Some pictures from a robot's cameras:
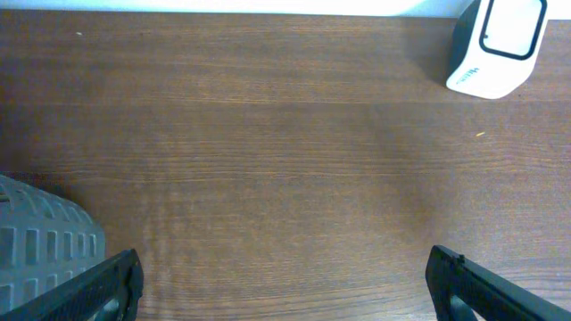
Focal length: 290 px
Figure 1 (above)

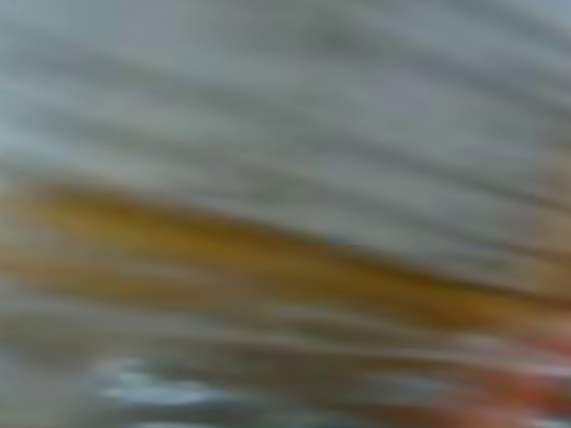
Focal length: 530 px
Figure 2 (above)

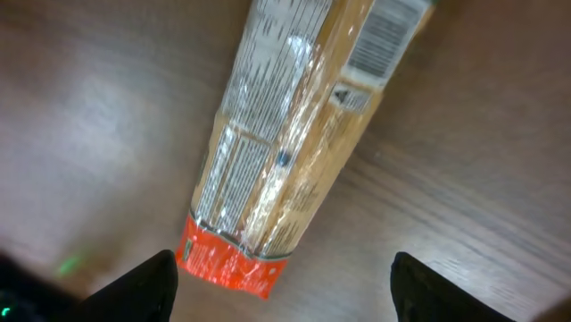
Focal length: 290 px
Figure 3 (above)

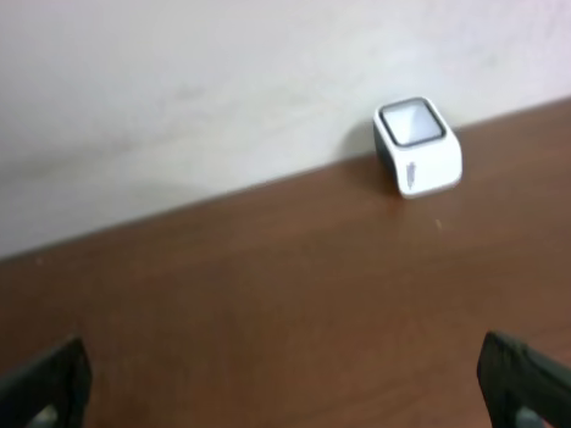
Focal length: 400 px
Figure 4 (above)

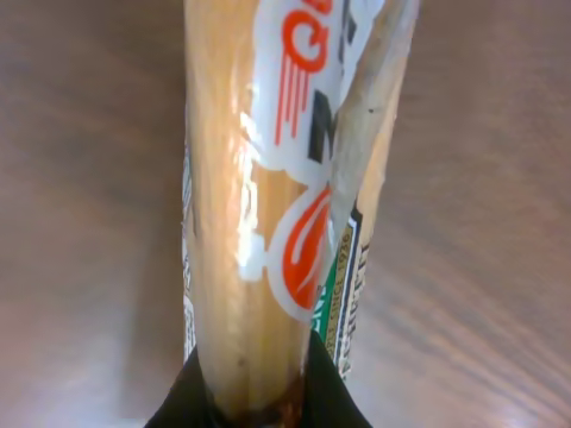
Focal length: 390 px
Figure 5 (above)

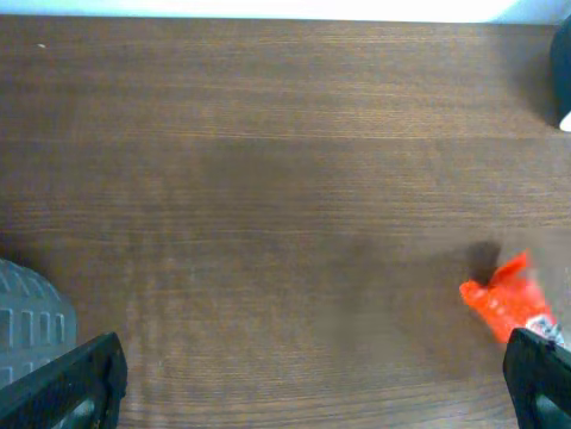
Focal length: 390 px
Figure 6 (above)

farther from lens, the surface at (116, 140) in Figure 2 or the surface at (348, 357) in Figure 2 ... the surface at (348, 357) in Figure 2
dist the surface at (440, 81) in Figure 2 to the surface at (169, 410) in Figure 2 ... 3 in
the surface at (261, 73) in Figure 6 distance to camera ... 17 in
